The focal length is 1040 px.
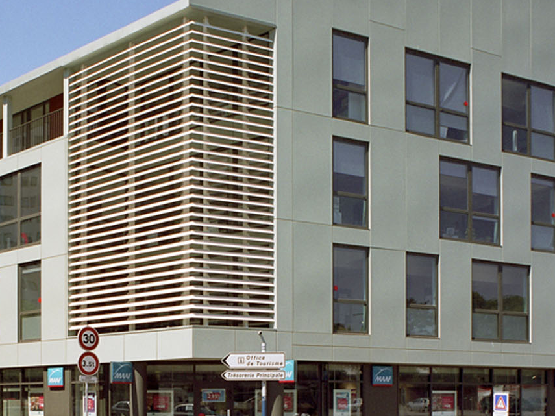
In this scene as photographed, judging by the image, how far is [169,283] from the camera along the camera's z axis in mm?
26193

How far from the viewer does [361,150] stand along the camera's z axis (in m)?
29.5

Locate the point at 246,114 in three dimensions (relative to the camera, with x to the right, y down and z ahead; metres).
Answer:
(-0.79, -2.42, 26.89)

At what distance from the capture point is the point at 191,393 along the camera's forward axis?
2823 cm

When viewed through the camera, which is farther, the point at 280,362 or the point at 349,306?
the point at 349,306

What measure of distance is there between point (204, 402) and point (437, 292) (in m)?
7.69

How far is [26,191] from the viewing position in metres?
32.8

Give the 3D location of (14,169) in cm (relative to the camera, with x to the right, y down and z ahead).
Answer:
(-842, -123, 3324)

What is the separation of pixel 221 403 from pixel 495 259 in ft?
32.0

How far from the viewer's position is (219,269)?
2675 cm

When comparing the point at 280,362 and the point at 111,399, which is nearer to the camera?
the point at 280,362

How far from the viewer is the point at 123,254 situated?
27941 millimetres

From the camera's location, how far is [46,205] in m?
31.5

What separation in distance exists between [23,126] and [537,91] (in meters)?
16.8

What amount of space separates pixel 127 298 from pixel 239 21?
26.4ft

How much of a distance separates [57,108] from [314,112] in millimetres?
10220

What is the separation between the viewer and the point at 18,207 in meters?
33.2

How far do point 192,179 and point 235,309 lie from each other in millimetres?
3468

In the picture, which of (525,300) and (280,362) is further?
(525,300)

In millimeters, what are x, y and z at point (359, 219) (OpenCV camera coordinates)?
(2303, 328, 29285)

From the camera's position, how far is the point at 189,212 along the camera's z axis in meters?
26.3
